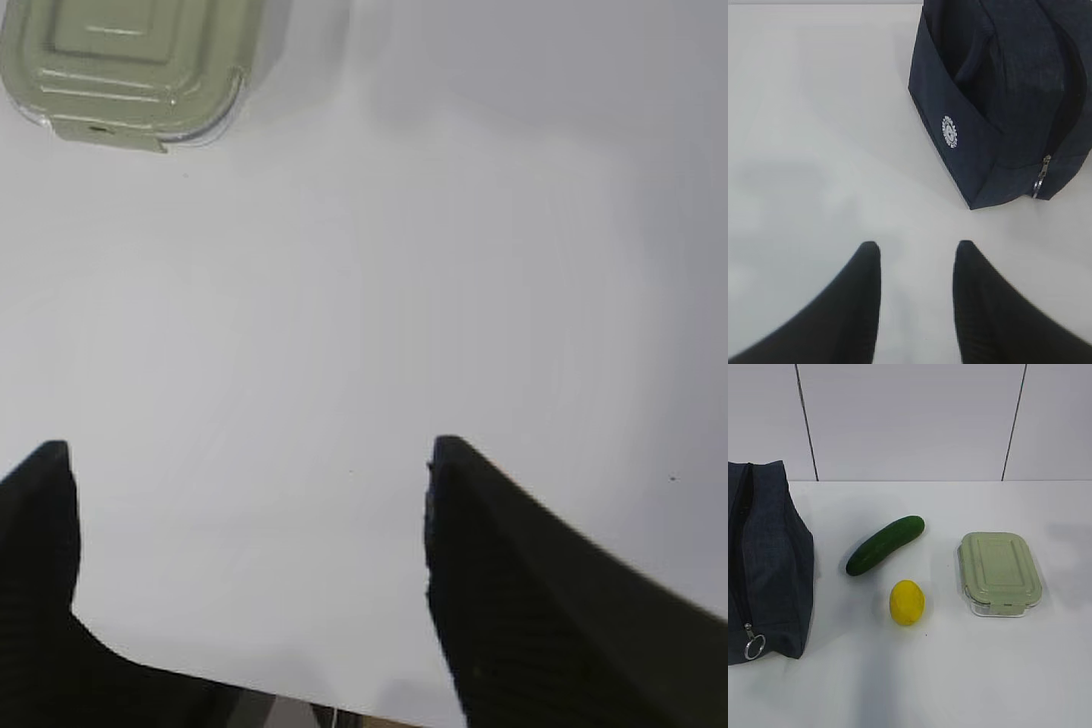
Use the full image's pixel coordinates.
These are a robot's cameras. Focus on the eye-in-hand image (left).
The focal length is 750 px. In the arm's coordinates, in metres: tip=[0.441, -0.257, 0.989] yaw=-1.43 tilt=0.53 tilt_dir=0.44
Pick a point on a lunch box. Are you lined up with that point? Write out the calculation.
Lunch box: pixel (130, 62)
Spot straight below the gripper: (323, 429)
Offset right in the picture ≈ -0.070 m
Offset up in the picture ≈ 0.146 m
Picture right, in the arm's axes = (cos(yaw), sin(yaw)) = (cos(-1.43), sin(-1.43)) = (0.140, -0.990)
Picture up, in the arm's axes = (-sin(yaw), cos(yaw)) = (0.990, 0.140)
Move = offset right * picture right + offset up * picture up = -0.070 * (0.140, -0.990) + 0.146 * (0.990, 0.140) = (0.135, 0.090) m
Goal = tip + move = (0.441, -0.257) + (0.135, 0.090) = (0.576, -0.167) m
Distance to move = sqrt(0.135^2 + 0.090^2) = 0.162 m
Lined up (within 0.02 m)? 0.162 >= 0.02, so no
